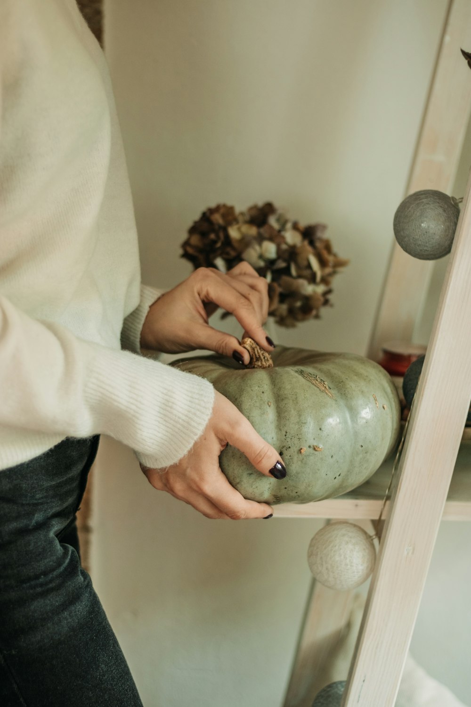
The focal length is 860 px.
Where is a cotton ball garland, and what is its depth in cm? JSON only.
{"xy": [426, 224], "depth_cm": 85.3}
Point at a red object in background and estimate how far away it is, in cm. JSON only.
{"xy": [400, 356], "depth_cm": 102.5}
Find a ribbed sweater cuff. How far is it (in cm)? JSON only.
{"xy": [149, 405], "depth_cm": 75.4}
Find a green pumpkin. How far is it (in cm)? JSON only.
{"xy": [307, 420], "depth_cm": 78.2}
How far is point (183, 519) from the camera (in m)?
1.27
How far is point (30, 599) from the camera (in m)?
0.75
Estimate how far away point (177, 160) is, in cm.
111.0
